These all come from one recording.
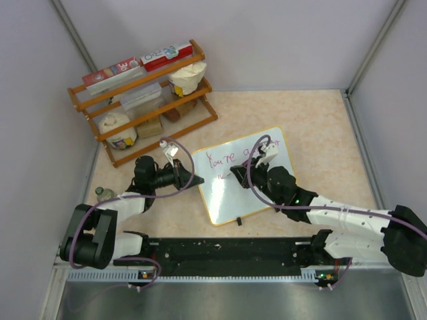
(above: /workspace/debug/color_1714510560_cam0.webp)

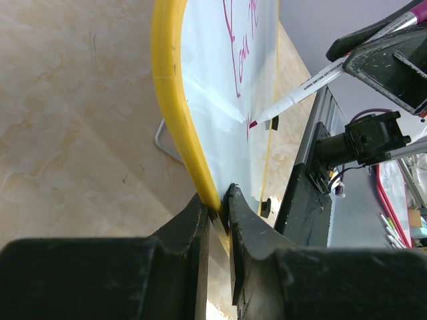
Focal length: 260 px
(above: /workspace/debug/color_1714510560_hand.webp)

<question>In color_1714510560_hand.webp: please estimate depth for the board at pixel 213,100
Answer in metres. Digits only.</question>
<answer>0.10</answer>
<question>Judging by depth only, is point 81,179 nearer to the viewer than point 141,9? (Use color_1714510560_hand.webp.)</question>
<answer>Yes</answer>
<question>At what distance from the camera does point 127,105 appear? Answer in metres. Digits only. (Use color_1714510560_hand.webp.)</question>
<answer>0.25</answer>
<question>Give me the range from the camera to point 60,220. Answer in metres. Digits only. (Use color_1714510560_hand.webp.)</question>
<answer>0.18</answer>
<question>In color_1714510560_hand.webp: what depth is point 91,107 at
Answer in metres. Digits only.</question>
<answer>0.22</answer>
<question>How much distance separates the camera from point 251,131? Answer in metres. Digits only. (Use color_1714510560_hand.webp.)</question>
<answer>0.20</answer>
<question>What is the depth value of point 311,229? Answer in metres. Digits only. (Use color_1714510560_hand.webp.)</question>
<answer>0.44</answer>
